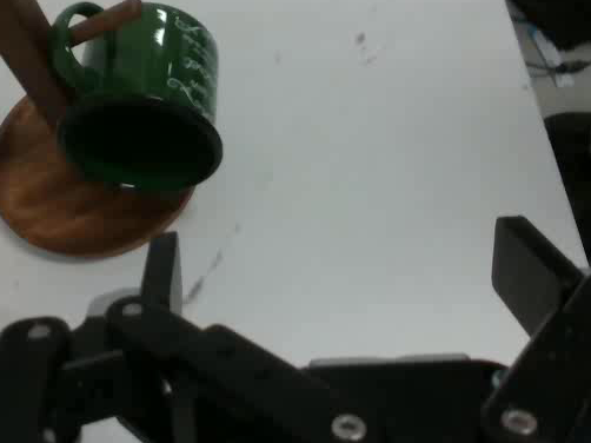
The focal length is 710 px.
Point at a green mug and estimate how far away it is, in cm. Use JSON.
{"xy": [137, 127], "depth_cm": 45.1}
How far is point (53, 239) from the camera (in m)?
0.46
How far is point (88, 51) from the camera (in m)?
0.39
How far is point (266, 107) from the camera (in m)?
0.50
